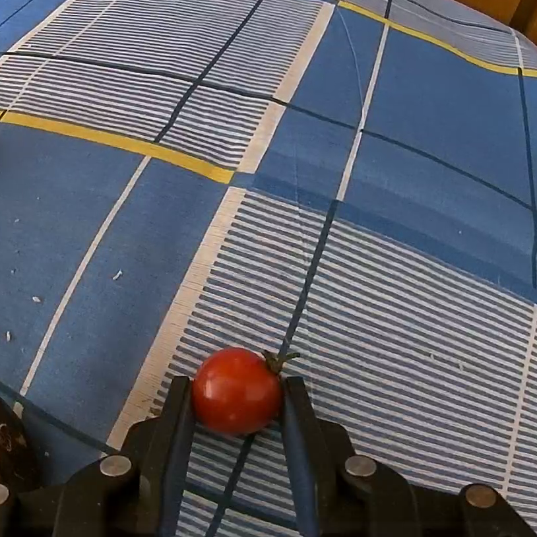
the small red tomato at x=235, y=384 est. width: 0.026 meters
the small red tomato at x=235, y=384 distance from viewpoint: 0.110 meters
